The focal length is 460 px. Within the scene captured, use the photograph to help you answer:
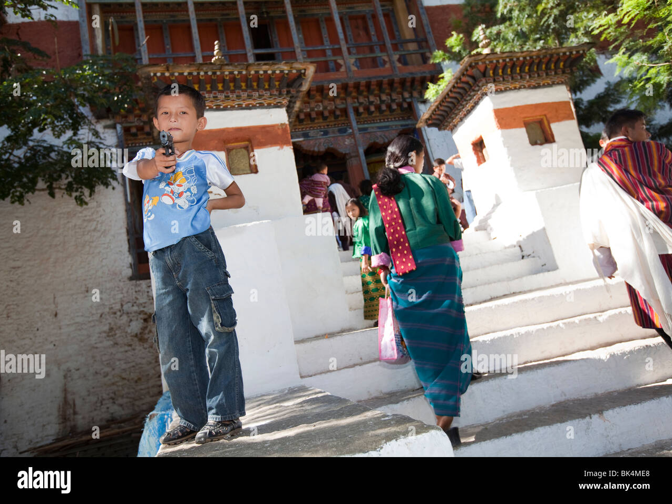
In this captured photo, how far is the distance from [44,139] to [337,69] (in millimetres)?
6682

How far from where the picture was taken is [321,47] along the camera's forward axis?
10.8 meters

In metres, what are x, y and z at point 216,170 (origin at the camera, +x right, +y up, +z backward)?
(-0.57, 0.39, -2.21)

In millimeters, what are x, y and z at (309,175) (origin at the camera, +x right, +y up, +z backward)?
(-493, 1406, -8498)

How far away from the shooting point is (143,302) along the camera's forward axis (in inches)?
343

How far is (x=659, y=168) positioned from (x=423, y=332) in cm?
206

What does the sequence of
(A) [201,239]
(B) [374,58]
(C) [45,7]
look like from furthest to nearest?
(B) [374,58]
(C) [45,7]
(A) [201,239]

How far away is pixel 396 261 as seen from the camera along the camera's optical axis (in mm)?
2928

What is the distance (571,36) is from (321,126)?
530cm

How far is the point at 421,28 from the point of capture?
11926 millimetres

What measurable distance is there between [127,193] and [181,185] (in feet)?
25.4

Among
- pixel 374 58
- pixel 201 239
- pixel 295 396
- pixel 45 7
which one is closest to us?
pixel 201 239

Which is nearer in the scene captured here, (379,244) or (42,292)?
(379,244)

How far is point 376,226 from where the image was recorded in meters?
3.04

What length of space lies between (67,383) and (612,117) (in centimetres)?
879

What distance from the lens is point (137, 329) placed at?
28.0 feet

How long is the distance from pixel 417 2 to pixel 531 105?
7082 millimetres

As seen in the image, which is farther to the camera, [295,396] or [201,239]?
[295,396]

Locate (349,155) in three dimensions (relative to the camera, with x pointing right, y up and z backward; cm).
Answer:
(32, 225, -1079)

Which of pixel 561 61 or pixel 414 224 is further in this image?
pixel 561 61

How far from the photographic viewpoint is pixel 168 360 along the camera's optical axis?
2.07 metres

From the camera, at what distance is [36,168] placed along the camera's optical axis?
7759 mm

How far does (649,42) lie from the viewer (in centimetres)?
528
